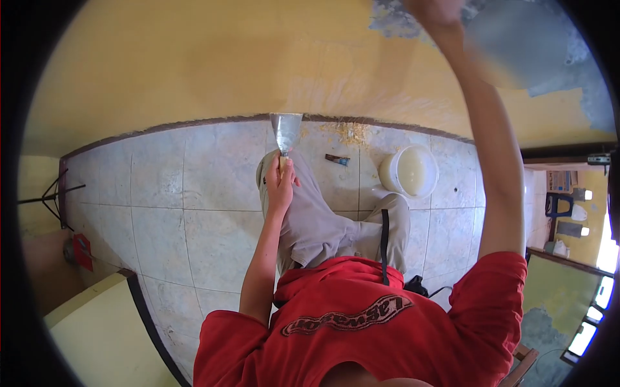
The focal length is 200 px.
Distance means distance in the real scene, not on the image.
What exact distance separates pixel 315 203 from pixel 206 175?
1.789ft

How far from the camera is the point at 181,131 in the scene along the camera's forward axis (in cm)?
75.0

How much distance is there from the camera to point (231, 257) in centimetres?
78.4

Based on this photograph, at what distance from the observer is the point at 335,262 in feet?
1.64

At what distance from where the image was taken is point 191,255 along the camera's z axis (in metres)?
0.76

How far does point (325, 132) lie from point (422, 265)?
84.0 cm

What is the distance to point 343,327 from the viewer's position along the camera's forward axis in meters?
0.25

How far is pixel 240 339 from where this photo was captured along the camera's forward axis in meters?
0.23

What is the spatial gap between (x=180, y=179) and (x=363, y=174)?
2.737 feet

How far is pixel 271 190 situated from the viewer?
438mm

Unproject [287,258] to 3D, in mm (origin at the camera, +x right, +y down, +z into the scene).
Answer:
(-88, 167, 496)

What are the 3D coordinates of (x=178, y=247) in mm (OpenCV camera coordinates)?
(-687, 252, 751)

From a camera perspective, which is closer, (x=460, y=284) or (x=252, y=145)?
(x=460, y=284)

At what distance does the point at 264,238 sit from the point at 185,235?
1.973ft

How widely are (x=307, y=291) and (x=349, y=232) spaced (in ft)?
0.82

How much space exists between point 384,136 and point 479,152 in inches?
26.63

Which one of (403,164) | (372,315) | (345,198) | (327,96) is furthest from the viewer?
(345,198)

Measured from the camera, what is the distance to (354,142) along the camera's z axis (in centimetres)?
82.3

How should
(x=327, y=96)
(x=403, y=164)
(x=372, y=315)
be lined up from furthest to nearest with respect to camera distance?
(x=403, y=164) → (x=327, y=96) → (x=372, y=315)

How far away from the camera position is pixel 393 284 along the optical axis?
0.49 m

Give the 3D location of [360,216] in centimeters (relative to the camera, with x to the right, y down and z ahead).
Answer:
(17.4, 9.5, 85.9)

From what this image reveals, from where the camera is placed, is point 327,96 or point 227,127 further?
point 227,127
